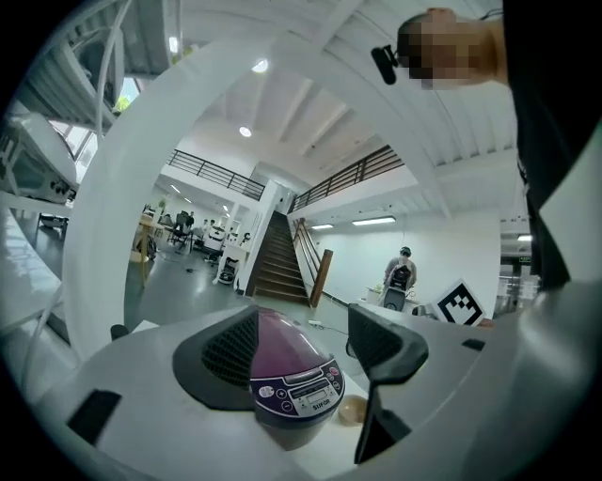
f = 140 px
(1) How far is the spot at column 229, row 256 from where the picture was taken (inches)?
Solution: 90.8in
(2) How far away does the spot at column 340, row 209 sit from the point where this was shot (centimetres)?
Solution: 345.1cm
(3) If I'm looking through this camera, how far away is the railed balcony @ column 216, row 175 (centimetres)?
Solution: 524.9cm
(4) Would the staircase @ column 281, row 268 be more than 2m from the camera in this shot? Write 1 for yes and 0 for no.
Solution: 1
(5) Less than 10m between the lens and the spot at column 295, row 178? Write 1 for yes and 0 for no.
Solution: 1
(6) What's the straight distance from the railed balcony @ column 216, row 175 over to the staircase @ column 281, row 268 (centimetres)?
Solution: 511.1cm
